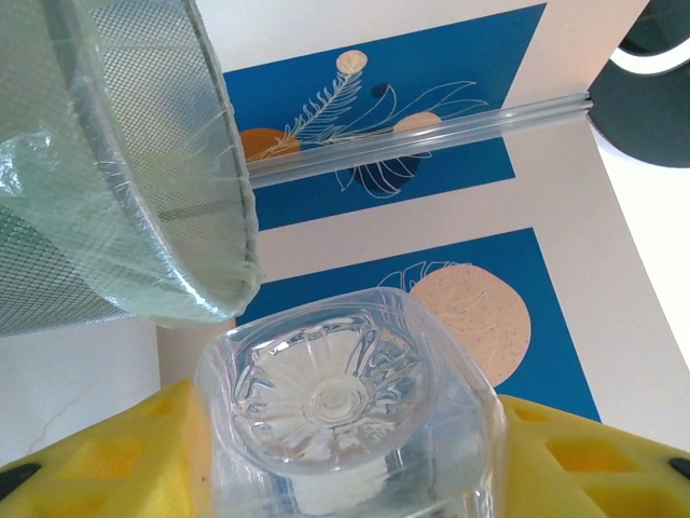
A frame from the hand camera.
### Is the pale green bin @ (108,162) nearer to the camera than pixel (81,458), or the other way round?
pixel (81,458)

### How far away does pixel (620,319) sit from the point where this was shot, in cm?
77.5 cm

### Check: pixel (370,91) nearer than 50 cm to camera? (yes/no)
no

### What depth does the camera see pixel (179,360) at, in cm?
79.3 cm

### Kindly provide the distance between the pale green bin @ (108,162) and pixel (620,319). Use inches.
34.3 in

